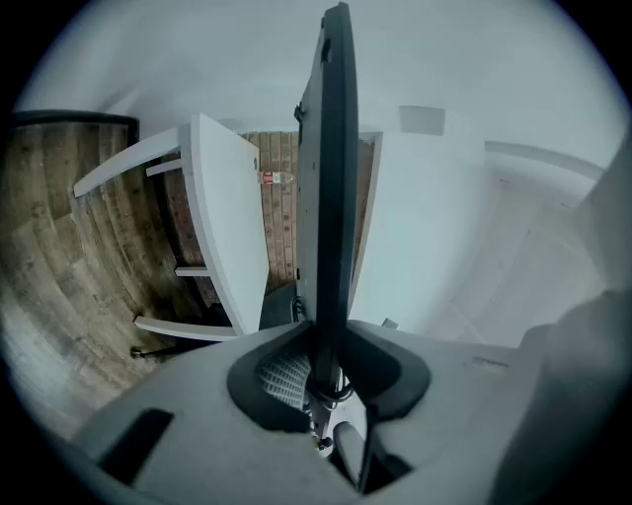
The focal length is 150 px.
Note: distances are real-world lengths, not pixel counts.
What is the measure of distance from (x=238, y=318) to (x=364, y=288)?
3.468ft

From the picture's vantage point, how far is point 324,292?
0.272ft

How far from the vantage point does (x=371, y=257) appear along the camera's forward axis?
1.121 metres

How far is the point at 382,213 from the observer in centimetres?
94.9

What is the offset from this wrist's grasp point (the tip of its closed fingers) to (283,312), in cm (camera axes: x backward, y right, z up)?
(-109.2, -30.6, -46.8)

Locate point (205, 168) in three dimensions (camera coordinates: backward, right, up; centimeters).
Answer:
(-28.8, -27.8, 20.5)

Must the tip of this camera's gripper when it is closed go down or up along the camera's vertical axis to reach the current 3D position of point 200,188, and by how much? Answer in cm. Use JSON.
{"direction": "up", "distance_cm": 20.6}

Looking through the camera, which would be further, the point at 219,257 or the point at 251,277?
the point at 251,277

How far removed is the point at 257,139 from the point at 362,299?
1521mm

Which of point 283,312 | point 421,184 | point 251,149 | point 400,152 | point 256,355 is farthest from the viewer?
point 283,312

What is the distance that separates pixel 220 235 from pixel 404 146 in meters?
1.064

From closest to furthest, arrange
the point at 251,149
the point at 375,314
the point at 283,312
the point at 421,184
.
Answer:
the point at 251,149
the point at 421,184
the point at 283,312
the point at 375,314

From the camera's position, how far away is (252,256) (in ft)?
2.392

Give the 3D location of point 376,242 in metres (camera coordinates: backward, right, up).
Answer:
(-1.057, 0.427, 0.067)

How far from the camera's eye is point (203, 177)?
0.934 feet

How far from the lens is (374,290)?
4.309 feet

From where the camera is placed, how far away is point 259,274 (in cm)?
85.5

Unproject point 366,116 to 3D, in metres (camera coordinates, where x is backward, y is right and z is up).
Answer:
(-0.604, 0.251, 0.707)

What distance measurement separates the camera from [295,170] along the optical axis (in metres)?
0.885

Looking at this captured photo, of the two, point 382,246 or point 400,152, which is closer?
point 400,152

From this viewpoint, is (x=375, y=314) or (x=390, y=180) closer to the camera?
(x=390, y=180)

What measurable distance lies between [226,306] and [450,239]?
1753mm

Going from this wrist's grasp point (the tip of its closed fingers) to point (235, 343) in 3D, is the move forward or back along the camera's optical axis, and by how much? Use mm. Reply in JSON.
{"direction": "back", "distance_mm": 41}

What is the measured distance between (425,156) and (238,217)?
1150mm

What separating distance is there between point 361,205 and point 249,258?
0.856 meters

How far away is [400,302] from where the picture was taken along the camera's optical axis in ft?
4.866

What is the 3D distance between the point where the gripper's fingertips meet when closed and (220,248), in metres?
0.419
